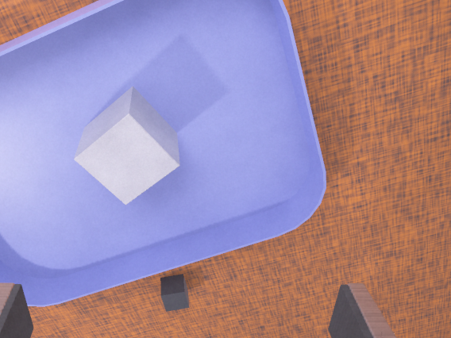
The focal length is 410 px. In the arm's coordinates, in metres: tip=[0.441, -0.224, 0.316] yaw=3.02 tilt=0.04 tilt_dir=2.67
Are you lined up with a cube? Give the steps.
Cube: pixel (129, 147)
Spot straight below the gripper: (165, 57)
Error right in the picture: about -0.026 m
Error up in the picture: about -0.043 m
Picture right, in the arm's axes = (cos(yaw), sin(yaw)) = (cos(3.02), sin(3.02)) = (-0.993, 0.121)
Picture up, in the arm's axes = (-sin(yaw), cos(yaw)) = (-0.121, -0.993)
Move = error right * picture right + error up * picture up = -0.026 * (-0.993, 0.121) + (-0.043) * (-0.121, -0.993) = (0.031, 0.040) m
Goal = tip + move = (0.441, -0.224) + (0.031, 0.040) = (0.472, -0.184) m
Distance to move = sqrt(0.031^2 + 0.040^2) = 0.051 m
Lined up (within 0.02 m)? 0.051 >= 0.02, so no
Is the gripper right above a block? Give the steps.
Block: pixel (174, 293)
Spot straight below the gripper: (165, 57)
Error right in the picture: about 0.003 m
Error up in the picture: about -0.218 m
Picture right, in the arm's axes = (cos(yaw), sin(yaw)) = (cos(3.02), sin(3.02)) = (-0.993, 0.121)
Picture up, in the arm's axes = (-sin(yaw), cos(yaw)) = (-0.121, -0.993)
Move = error right * picture right + error up * picture up = 0.003 * (-0.993, 0.121) + (-0.218) * (-0.121, -0.993) = (0.023, 0.217) m
Goal = tip + move = (0.441, -0.224) + (0.023, 0.217) = (0.464, -0.007) m
Distance to move = sqrt(0.023^2 + 0.217^2) = 0.218 m
Lined up (within 0.02 m)? 0.218 >= 0.02, so no
